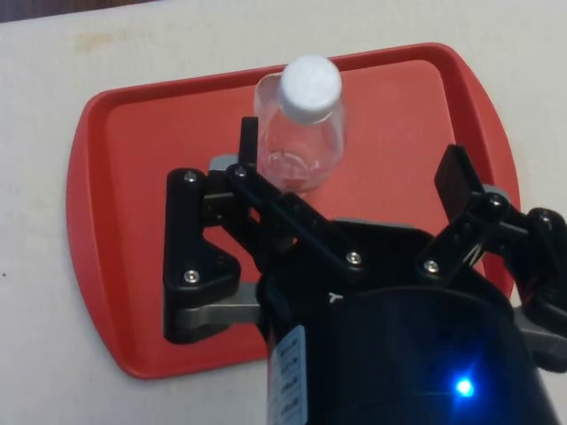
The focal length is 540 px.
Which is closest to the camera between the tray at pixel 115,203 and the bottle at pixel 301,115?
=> the bottle
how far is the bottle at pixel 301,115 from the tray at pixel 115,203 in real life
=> about 267mm
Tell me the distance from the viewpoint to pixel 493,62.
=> about 527mm
